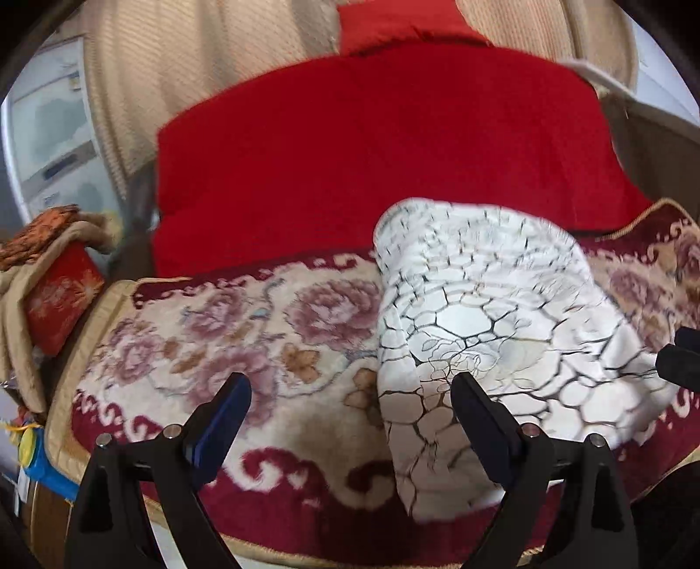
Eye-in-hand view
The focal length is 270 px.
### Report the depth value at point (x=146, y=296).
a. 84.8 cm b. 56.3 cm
b

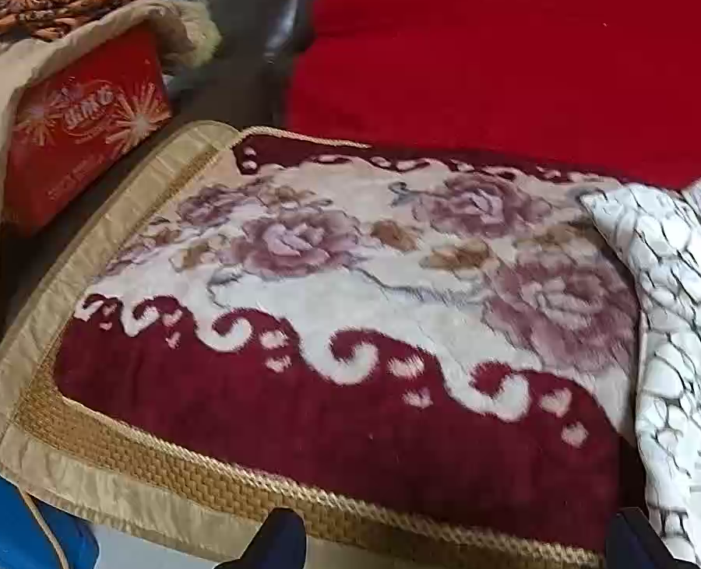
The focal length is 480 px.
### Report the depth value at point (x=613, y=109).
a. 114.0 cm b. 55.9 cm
b

